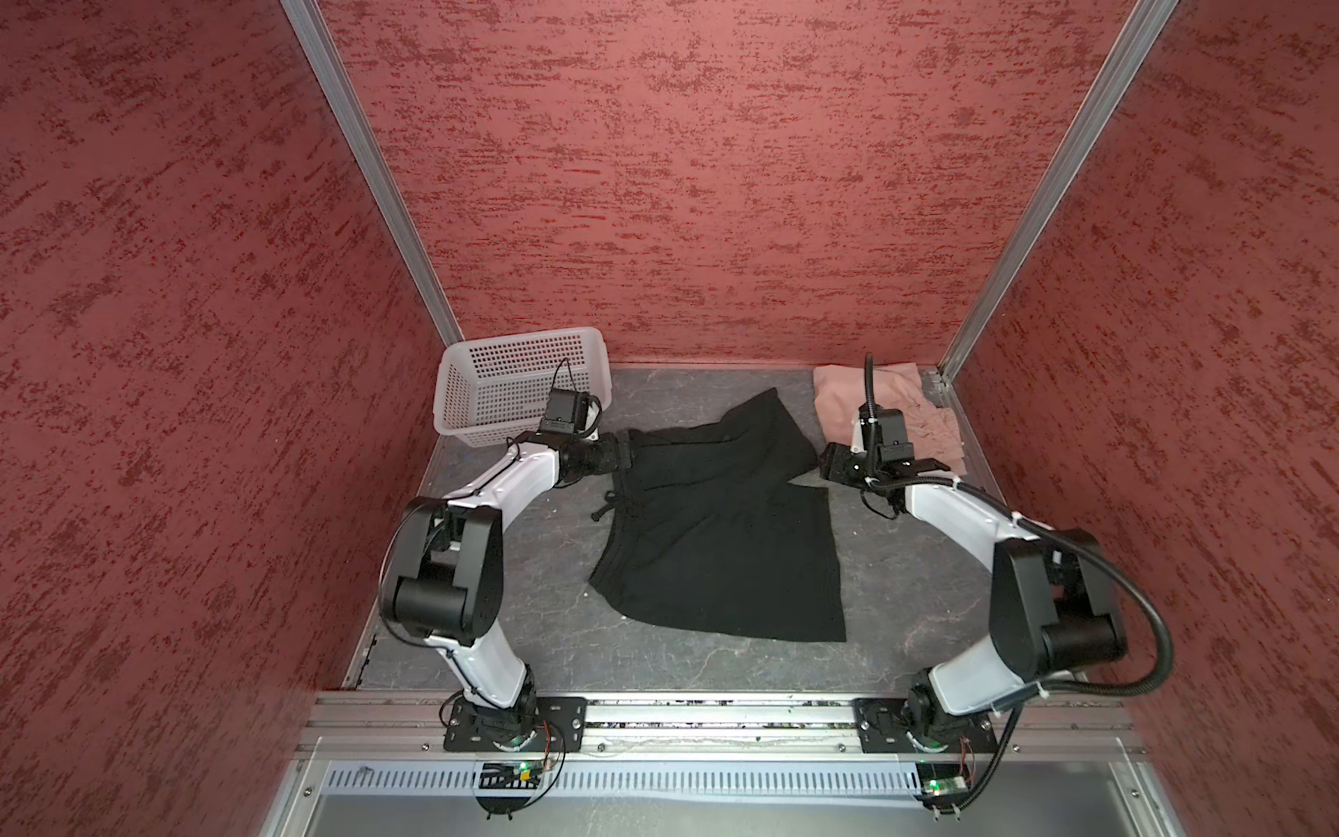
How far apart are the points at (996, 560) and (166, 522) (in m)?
0.86
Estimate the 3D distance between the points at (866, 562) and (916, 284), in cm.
59.9
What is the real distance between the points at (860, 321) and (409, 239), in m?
0.96
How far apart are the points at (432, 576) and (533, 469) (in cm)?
17.3
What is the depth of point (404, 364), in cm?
100.3
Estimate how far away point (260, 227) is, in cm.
66.3
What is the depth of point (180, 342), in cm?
55.9
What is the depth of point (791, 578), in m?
0.90
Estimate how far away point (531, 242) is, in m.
1.01
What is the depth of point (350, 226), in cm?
84.6
